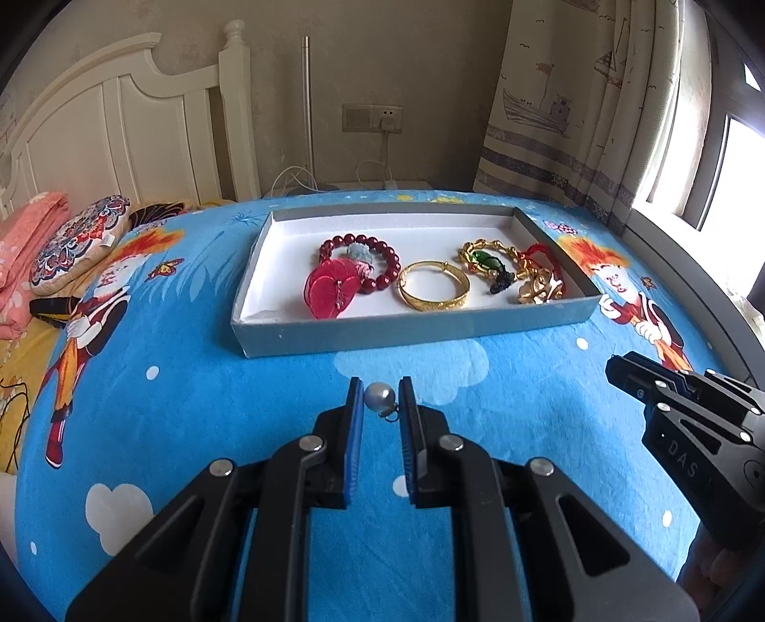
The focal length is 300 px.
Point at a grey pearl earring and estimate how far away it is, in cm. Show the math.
Pixel: (379, 398)
Edges: (372, 411), (390, 386)
Size in the image = √((390 − 372)² + (411 − 386)²) = 31 px
Physical size ≈ 1.3 cm
Distance = focal length × physical size ÷ size in the image = 300 × 1.3 ÷ 31 = 12.6 cm
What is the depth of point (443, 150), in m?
0.815
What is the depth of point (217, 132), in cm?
63.8
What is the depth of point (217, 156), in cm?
68.9
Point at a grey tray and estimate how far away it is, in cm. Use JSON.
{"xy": [410, 330], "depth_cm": 19.0}
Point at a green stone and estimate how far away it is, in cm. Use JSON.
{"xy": [488, 261], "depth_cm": 26.4}
